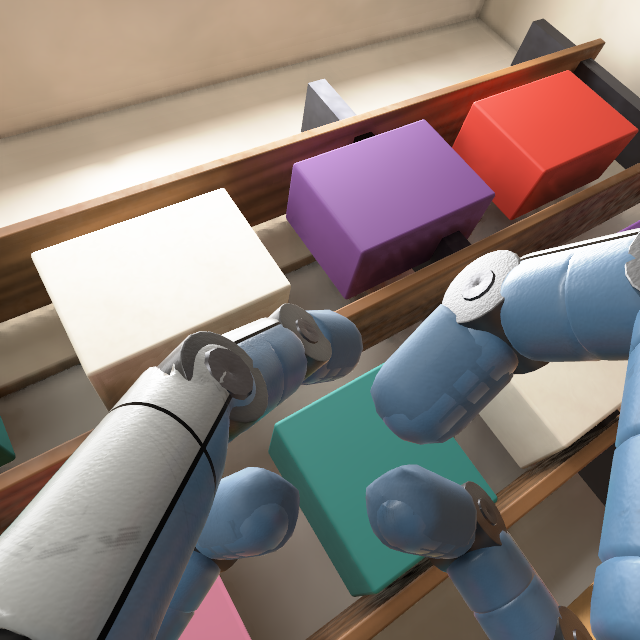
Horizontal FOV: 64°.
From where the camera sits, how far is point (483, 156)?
59.13 inches

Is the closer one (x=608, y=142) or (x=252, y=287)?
(x=252, y=287)

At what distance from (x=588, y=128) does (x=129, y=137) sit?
1.434 metres

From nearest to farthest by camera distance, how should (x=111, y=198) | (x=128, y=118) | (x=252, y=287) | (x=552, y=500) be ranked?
1. (x=252, y=287)
2. (x=111, y=198)
3. (x=552, y=500)
4. (x=128, y=118)

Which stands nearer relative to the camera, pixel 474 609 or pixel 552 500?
pixel 474 609

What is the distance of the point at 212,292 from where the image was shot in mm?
1014

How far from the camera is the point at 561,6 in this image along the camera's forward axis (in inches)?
82.80

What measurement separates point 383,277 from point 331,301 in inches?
10.24

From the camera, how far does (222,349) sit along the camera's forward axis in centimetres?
8.4

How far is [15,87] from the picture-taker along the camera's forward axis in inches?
60.61

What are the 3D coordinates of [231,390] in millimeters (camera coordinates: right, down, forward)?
(-14, 11, 79)

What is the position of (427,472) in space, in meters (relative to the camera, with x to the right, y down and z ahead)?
(0.024, 0.034, 0.115)

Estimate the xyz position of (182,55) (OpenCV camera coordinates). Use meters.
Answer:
(-0.471, -0.906, 1.758)

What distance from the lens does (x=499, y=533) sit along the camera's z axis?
12.1 centimetres

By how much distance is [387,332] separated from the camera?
135.5 cm

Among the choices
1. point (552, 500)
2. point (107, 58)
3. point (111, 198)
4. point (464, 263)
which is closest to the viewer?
point (111, 198)

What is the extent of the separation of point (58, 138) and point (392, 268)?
3.932 ft

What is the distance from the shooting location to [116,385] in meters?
0.976

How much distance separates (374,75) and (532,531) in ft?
5.776

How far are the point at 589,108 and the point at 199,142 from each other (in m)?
1.236

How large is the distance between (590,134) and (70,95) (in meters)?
1.595

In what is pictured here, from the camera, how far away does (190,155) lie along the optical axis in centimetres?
172.8
